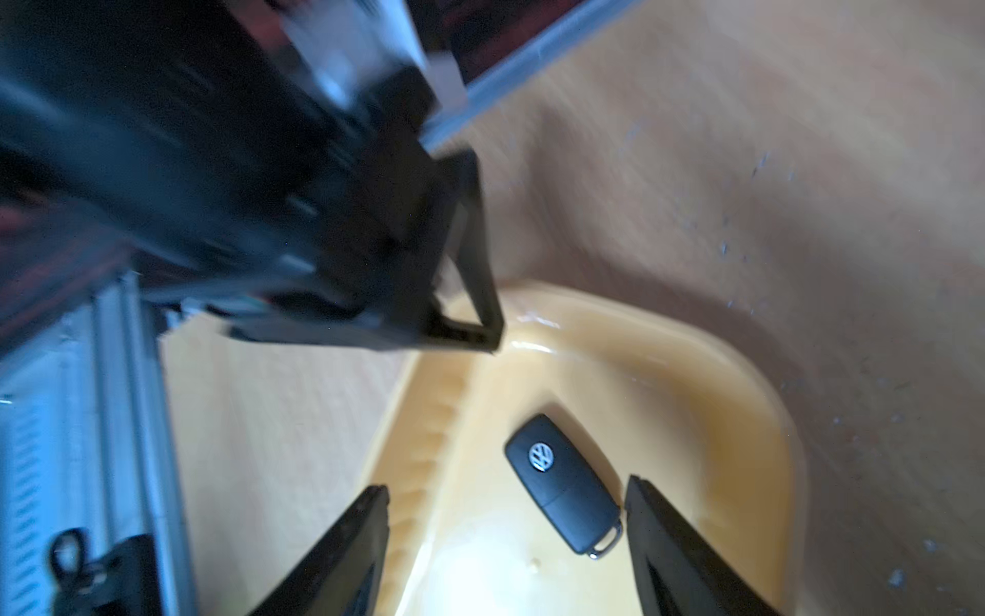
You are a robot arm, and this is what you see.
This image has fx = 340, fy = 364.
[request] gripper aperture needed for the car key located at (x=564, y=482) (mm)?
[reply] 34 millimetres
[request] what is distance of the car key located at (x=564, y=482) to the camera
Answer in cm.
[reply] 17.9 centimetres
